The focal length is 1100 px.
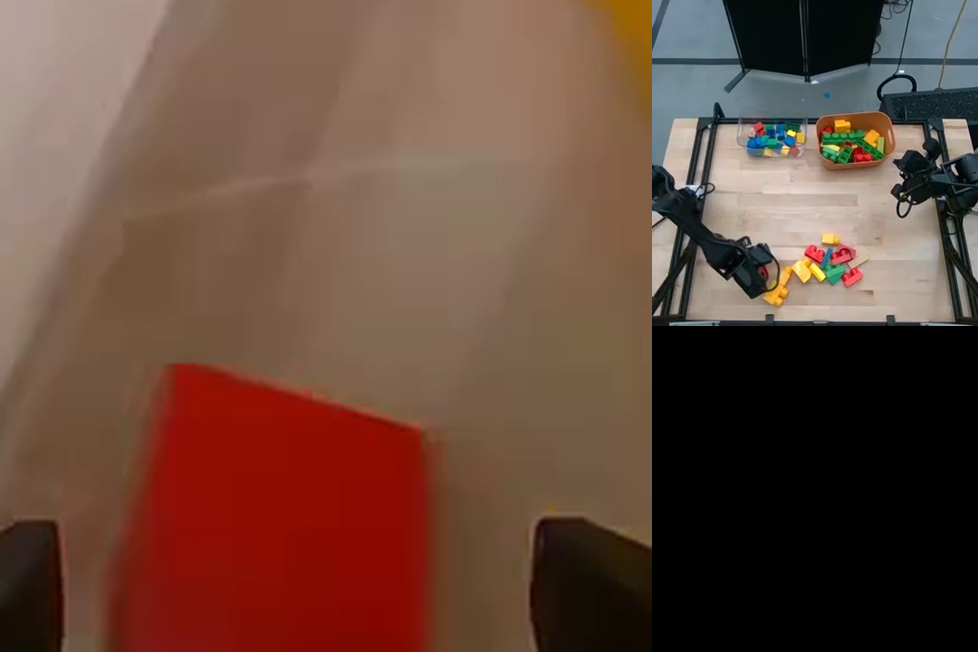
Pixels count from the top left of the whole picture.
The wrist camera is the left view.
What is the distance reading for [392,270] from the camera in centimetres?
12.5

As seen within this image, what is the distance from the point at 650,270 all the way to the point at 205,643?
0.218 ft

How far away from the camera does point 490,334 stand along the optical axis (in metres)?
0.128

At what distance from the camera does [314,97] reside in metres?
0.121

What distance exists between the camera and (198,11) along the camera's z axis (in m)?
0.116

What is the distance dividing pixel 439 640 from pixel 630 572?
42 mm

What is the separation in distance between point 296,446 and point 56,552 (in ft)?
0.090

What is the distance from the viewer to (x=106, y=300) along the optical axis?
116mm

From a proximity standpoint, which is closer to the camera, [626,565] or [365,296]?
[626,565]

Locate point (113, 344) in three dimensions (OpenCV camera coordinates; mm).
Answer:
(-23, 2, 117)

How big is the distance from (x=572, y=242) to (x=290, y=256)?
0.106 ft

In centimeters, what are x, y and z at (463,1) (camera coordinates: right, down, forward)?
(1.4, -3.5, 12.4)

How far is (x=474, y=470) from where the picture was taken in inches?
5.06

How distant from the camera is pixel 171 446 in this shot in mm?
112

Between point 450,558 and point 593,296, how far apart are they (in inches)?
1.34

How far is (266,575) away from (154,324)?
0.029 metres

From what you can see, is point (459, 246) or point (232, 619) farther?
point (459, 246)

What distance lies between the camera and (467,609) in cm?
13.0

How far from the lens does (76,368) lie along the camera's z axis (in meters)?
0.116

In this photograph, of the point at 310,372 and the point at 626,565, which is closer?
the point at 626,565

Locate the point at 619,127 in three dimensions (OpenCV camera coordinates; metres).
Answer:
(0.032, -0.022, 0.129)
